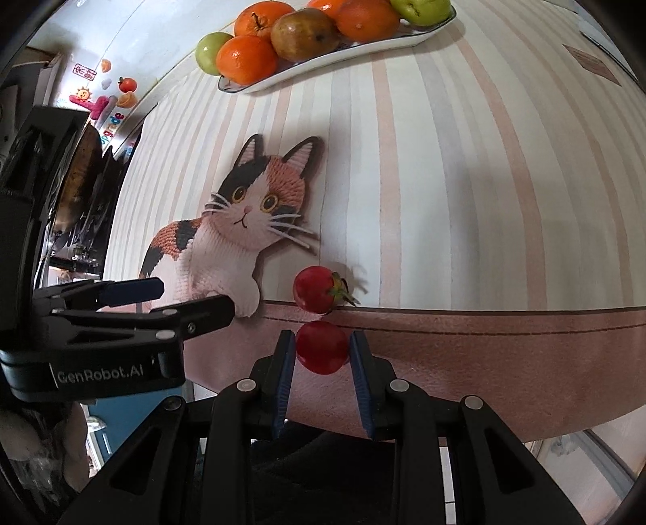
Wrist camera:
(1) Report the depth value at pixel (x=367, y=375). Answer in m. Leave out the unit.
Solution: 0.085
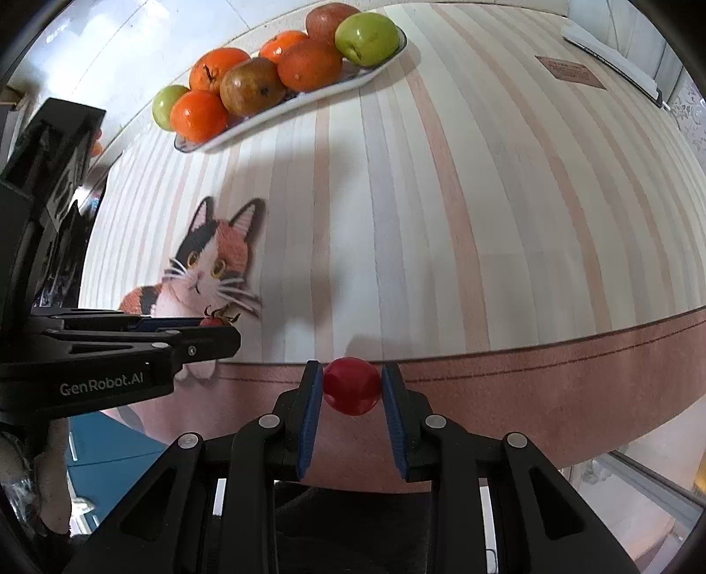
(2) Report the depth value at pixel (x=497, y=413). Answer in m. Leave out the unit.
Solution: 0.120
